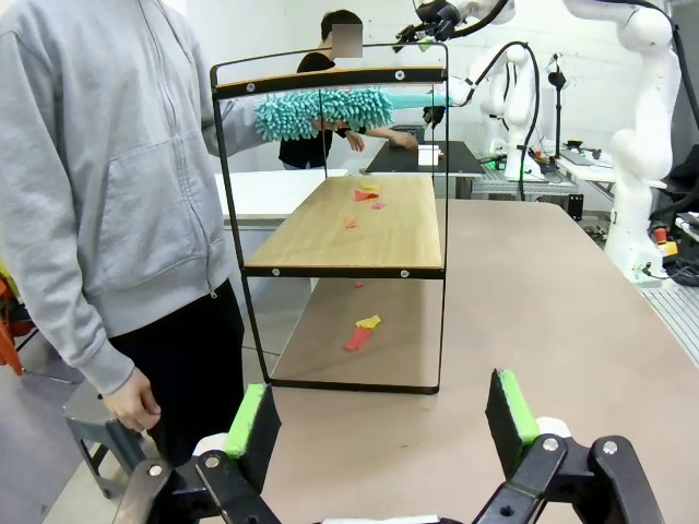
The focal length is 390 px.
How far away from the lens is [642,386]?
393mm

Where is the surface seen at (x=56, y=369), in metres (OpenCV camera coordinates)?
(-1.683, 0.489, 1.713)

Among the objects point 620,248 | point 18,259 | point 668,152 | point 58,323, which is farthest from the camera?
point 620,248

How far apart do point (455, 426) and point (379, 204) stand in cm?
31.1

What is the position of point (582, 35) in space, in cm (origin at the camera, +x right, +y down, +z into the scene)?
(199.7, -218.8, 261.1)

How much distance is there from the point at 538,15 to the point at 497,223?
300.4 centimetres

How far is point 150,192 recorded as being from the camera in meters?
0.49

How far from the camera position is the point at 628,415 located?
35.9 cm

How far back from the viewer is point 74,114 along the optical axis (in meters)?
0.37

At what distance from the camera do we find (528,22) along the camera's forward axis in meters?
2.66

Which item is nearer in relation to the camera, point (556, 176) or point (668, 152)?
point (668, 152)

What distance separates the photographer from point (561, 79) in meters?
1.88

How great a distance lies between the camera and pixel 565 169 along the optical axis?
6.491ft

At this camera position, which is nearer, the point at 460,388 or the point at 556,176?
the point at 460,388

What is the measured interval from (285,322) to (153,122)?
166.1 centimetres

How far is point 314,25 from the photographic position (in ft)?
9.53

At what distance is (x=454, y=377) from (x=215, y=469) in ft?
1.31

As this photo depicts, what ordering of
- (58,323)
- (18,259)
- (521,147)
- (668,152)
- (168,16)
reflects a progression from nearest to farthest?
(18,259) < (58,323) < (168,16) < (668,152) < (521,147)

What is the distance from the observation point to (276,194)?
1.24m

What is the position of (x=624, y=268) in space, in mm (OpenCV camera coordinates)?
(698, -36, 872)

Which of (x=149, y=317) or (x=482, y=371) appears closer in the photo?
(x=482, y=371)

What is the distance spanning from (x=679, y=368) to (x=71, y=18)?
0.94m

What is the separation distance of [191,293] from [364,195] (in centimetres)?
31.0
